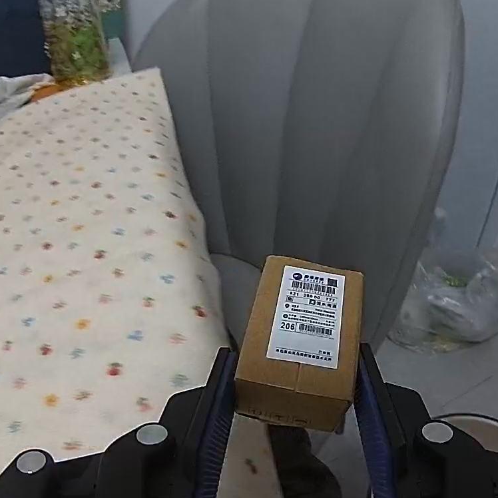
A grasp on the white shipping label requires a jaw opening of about 1.9 centimetres.
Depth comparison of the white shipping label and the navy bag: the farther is the navy bag.
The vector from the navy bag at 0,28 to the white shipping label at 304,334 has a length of 65.2 centimetres.
